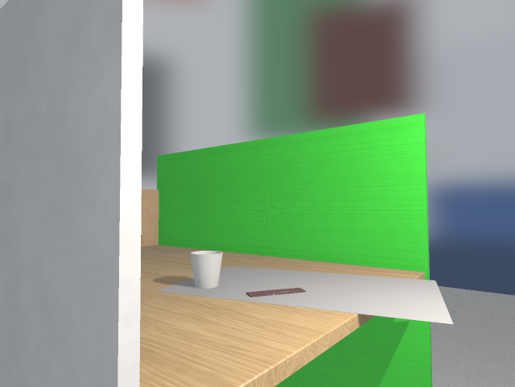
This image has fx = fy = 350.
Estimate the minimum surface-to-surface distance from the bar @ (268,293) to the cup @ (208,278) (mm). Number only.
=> 108
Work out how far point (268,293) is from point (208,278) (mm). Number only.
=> 170
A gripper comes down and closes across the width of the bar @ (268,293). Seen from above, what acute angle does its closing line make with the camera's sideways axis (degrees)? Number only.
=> 71
